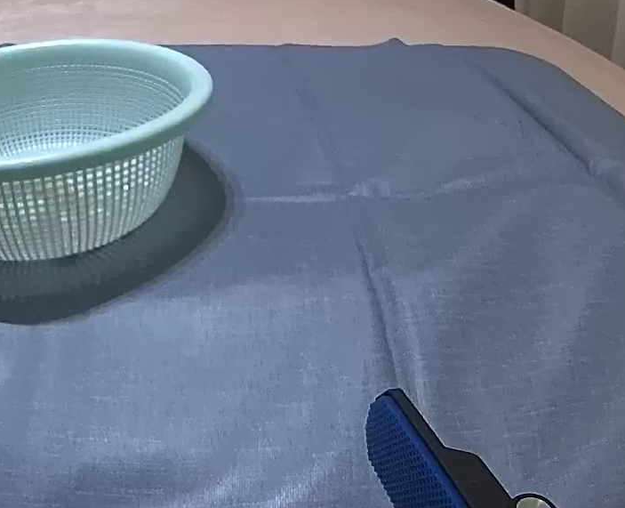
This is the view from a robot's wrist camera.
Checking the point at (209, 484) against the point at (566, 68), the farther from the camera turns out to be the point at (566, 68).
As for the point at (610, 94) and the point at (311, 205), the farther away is the point at (610, 94).
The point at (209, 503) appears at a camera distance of 18.2 centimeters.
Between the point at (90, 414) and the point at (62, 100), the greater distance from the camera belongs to the point at (62, 100).
